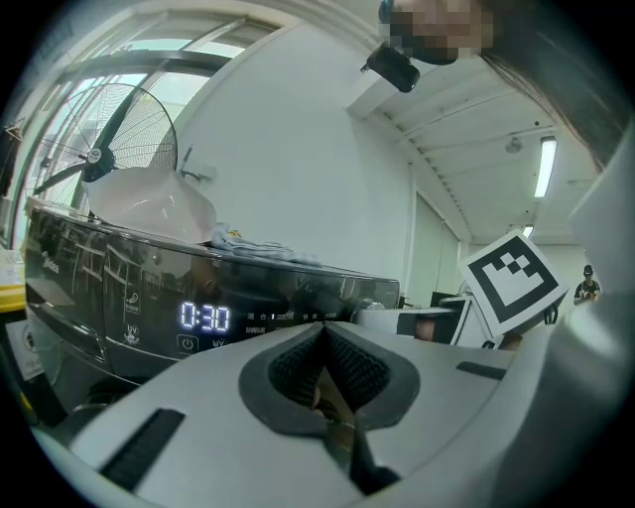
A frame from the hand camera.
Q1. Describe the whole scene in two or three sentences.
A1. A gripper with dark textured pads is in front of a glossy black appliance that has a lit control panel, with a cloth and a pale rounded object on top. Behind it are a large fan by a window and a plain white wall. On the right, a black-and-white square marker, ceiling lights and a person in the background can be seen, and a person with a blurred face leans in at the top.

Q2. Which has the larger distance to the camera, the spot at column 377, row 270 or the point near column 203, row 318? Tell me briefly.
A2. The spot at column 377, row 270.

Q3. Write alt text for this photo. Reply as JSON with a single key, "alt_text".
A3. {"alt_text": "Fisheye view from a gripper facing a shiny appliance with a digital readout, in a bright room with a large fan near the window."}

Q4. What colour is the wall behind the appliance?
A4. The wall is white.

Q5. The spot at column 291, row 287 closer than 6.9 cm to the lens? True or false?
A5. false

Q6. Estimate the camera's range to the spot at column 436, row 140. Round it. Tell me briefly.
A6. I'd say 142 cm.

